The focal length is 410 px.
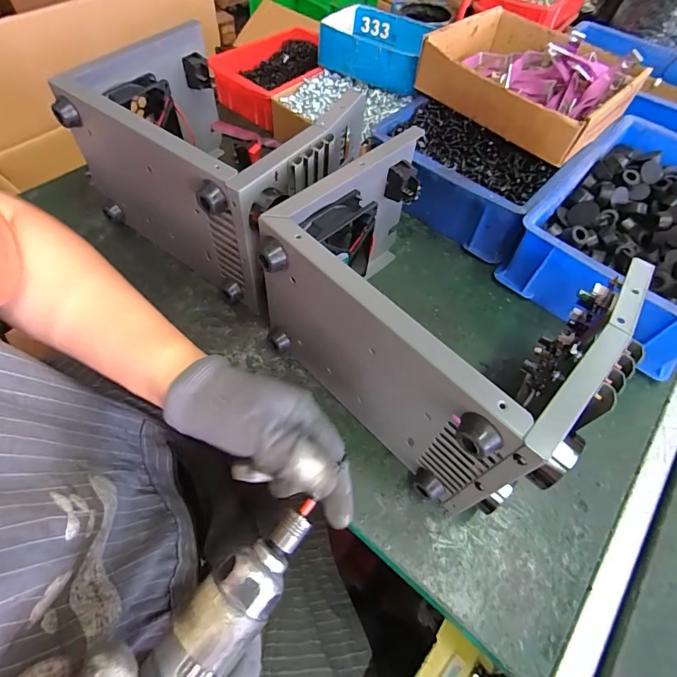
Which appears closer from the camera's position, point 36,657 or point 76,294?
point 36,657

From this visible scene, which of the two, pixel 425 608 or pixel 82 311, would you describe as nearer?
pixel 82 311

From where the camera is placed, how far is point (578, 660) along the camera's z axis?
283 millimetres

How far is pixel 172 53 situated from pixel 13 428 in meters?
0.413

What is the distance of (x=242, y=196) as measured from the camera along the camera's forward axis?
0.303m

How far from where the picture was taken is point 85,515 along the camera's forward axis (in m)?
0.263

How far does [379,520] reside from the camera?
1.064 feet

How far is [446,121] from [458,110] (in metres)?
0.019

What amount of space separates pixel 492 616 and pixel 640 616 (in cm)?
11.0

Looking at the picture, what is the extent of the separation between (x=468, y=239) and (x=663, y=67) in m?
0.537

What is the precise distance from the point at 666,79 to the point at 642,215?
16.47 inches

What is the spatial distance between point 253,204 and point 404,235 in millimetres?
229

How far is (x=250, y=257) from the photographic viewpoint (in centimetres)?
35.6

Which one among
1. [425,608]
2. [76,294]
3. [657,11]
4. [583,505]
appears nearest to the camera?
[76,294]

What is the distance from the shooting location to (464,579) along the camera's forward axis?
30.5 centimetres

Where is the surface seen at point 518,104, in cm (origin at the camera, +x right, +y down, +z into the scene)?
(19.1, -24.7, 43.2)

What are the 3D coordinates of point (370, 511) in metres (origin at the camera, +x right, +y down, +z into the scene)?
(0.026, 0.138, 0.327)

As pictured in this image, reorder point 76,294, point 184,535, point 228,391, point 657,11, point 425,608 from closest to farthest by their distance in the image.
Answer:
1. point 228,391
2. point 76,294
3. point 184,535
4. point 425,608
5. point 657,11

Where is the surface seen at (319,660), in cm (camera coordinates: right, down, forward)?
(-1.8, 31.2, 39.6)

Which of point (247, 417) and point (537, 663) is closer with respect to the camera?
point (247, 417)

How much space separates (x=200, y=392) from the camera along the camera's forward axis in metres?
0.257

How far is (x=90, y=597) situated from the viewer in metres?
0.278

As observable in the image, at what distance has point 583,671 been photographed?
0.279m
